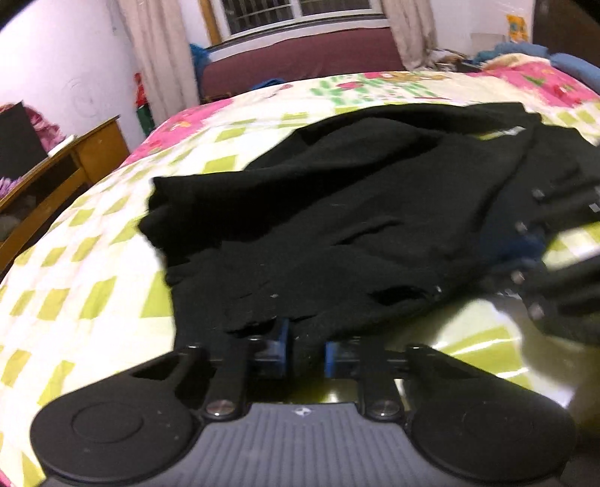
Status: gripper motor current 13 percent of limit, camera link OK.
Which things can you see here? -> There is a bed with a patterned sheet, a black cloth, gripper jaws, a window, curtains and a wooden piece of furniture.
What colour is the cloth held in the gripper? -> Black
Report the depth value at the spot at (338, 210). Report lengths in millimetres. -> 232 mm
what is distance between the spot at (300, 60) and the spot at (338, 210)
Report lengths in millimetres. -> 2012 mm
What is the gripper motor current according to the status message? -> 13 percent of limit
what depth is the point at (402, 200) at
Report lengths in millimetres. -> 225 mm
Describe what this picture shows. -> A gripper holds the edge of a dark piece of fabric lying on a bed, with a window and curtains in the background.
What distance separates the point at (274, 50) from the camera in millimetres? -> 1643 mm
